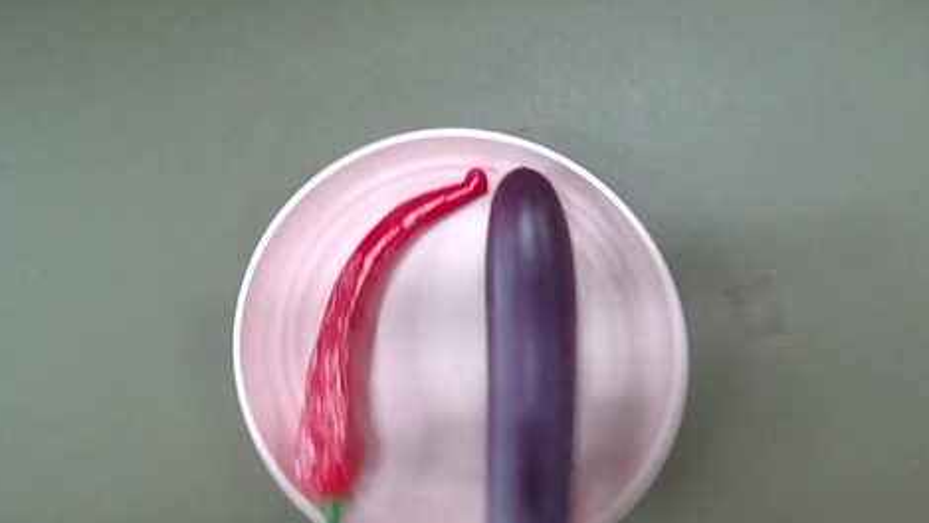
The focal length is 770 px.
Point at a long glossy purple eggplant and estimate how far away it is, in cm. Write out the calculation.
Location: (529, 280)
Endpoints: (487, 472), (571, 472)
Apparent size = 571 - 487 = 84 px
Real size: about 2.8 cm
Depth = focal length * real size / apparent size = 770 * 2.8 / 84 = 25.7 cm
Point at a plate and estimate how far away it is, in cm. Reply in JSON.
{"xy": [416, 514], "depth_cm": 36.1}
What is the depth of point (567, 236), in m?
0.245
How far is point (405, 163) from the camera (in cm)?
33.6
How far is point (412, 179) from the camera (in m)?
0.338
